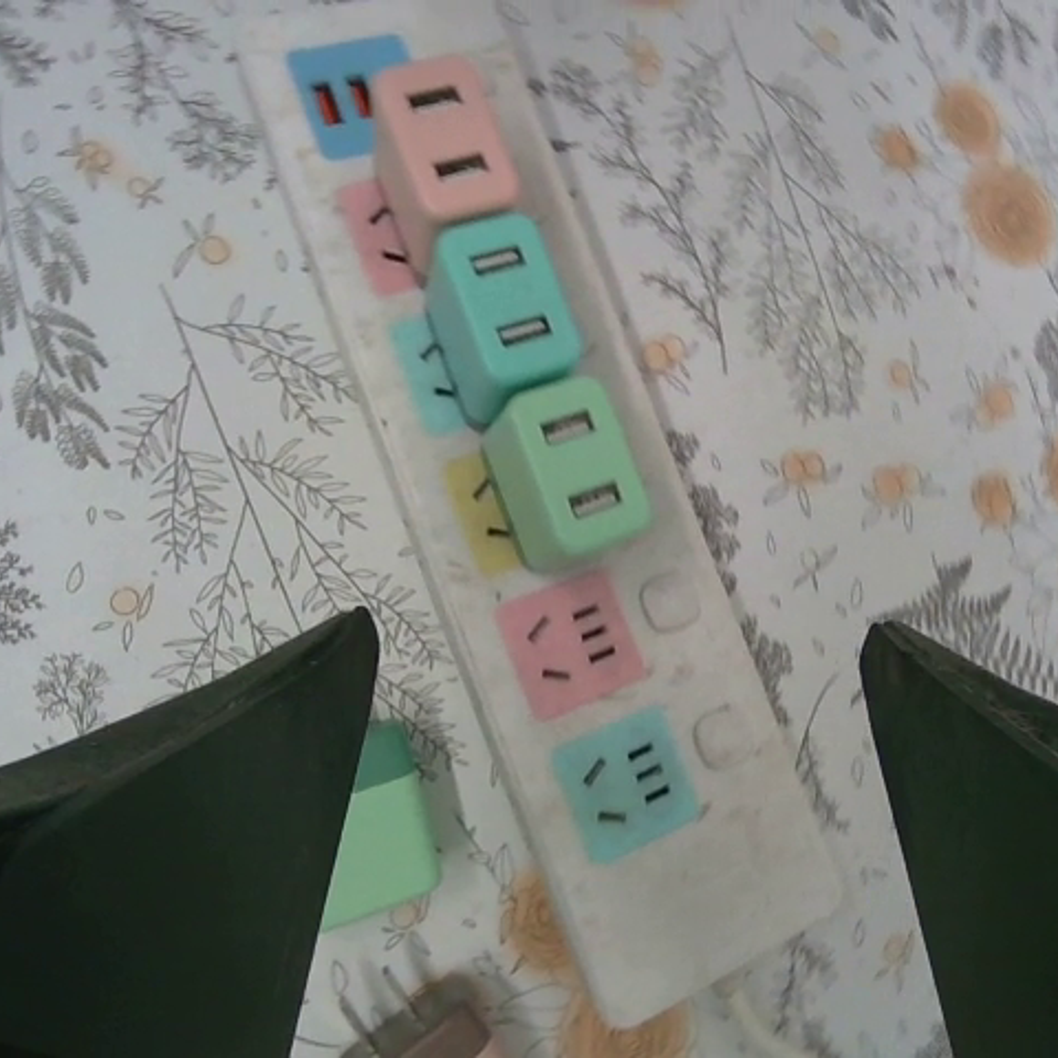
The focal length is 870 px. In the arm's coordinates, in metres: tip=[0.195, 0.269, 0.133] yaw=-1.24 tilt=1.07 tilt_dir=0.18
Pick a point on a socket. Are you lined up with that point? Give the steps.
Socket: pixel (571, 649)
Going straight down, the gripper lands at: (532, 655)
Gap right in the picture ≈ 0.011 m
Gap up in the picture ≈ 0.001 m
Picture right, in the arm's axes = (cos(yaw), sin(yaw)) = (cos(-1.24), sin(-1.24)) = (0.325, -0.946)
Picture up, in the arm's axes = (-sin(yaw), cos(yaw)) = (0.946, 0.325)
Move = gap right × picture right + gap up × picture up = 0.011 × (0.325, -0.946) + 0.001 × (0.946, 0.325) = (0.005, -0.010) m
Goal = tip + move = (0.195, 0.269) + (0.005, -0.010) = (0.200, 0.259) m
Length of the move = √(0.005² + (-0.010)²) = 0.011 m
Lined up (within 0.02 m)? 0.011 < 0.02, so yes
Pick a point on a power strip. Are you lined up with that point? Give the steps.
Power strip: pixel (646, 759)
Going straight down, the gripper lands at: (532, 655)
Gap right in the picture ≈ 0.034 m
Gap up in the picture ≈ -0.028 m
Picture right, in the arm's axes = (cos(yaw), sin(yaw)) = (cos(-1.24), sin(-1.24)) = (0.325, -0.946)
Picture up, in the arm's axes = (-sin(yaw), cos(yaw)) = (0.946, 0.325)
Move = gap right × picture right + gap up × picture up = 0.034 × (0.325, -0.946) + (-0.028) × (0.946, 0.325) = (-0.015, -0.041) m
Goal = tip + move = (0.195, 0.269) + (-0.015, -0.041) = (0.180, 0.228) m
Length of the move = √((-0.015)² + (-0.041)²) = 0.044 m
Lined up (within 0.02 m)? 0.044 ≥ 0.02, so no
